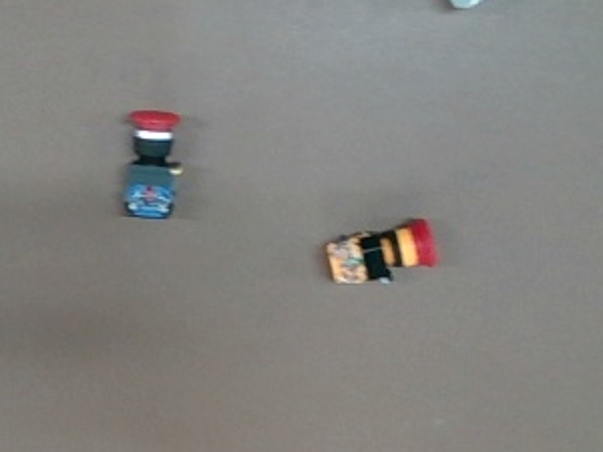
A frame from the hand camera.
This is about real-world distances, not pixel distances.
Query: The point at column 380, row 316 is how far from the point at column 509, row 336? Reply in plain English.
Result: It comes to 4.1 in.
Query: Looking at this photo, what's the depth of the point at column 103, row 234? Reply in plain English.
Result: 23.7 in from the camera.
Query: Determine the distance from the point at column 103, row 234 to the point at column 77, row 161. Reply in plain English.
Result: Close to 2.4 in.
